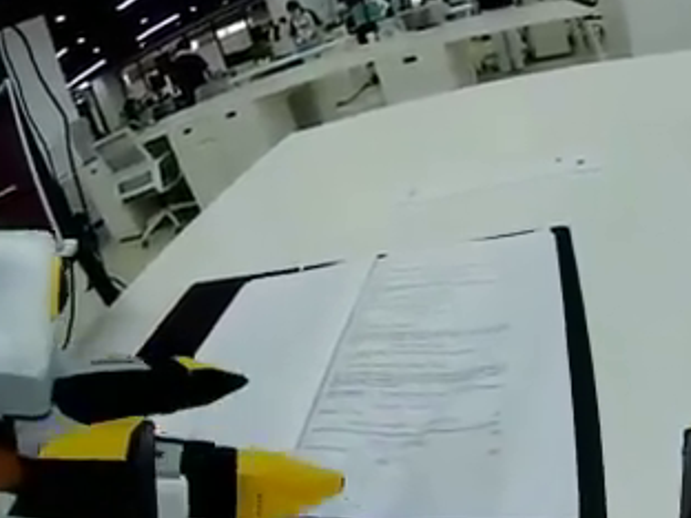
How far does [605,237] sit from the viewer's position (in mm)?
385

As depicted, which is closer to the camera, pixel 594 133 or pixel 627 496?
pixel 627 496

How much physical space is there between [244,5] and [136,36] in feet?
5.163

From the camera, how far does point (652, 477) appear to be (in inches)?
7.67

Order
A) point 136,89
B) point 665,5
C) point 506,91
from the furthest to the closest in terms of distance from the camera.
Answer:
point 136,89 → point 665,5 → point 506,91

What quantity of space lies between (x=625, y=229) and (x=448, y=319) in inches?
7.72

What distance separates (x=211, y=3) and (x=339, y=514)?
6.487 metres

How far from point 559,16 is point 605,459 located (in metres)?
2.443

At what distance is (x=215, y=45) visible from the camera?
5.608 meters

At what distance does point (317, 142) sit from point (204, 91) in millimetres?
3816

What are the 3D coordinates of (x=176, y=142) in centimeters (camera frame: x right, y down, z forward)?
(-112.8, -74.0, 287.2)

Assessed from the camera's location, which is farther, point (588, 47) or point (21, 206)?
point (588, 47)

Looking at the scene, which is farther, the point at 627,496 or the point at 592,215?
the point at 592,215

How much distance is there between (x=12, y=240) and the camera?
0.150m

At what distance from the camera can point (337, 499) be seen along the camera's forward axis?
261mm

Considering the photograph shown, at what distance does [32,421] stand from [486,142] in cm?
69.8

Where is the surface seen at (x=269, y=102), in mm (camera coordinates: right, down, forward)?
(-489, -952, 2758)

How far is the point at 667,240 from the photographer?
346mm

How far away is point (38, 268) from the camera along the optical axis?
0.497 ft

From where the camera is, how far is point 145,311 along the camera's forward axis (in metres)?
0.627

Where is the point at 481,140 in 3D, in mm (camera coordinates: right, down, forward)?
(217, -191, 713)

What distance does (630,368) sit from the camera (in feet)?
0.859

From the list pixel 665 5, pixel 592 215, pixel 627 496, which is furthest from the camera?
pixel 665 5
